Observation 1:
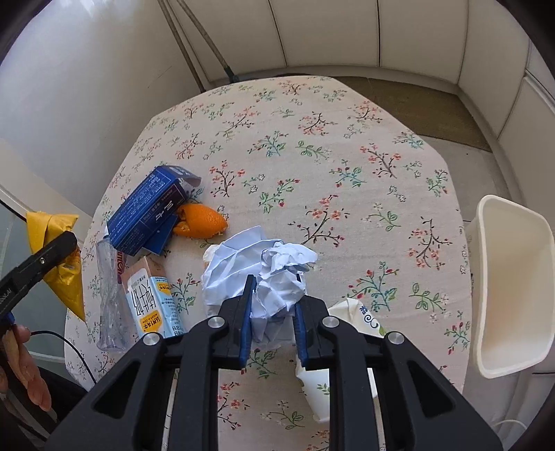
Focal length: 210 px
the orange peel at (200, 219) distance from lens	22.7 cm
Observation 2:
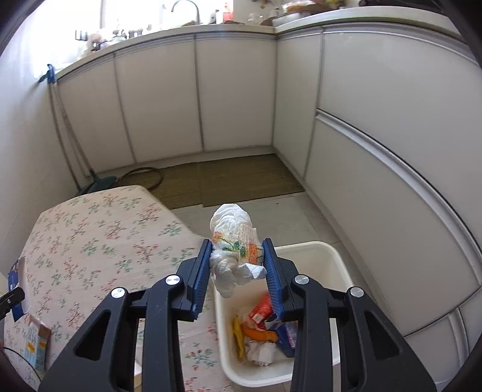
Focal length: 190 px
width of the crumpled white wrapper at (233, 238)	3.0 cm
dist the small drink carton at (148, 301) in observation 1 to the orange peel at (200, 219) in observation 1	10.7 cm
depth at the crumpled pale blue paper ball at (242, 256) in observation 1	11.5 cm
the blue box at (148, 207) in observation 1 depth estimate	21.1 cm
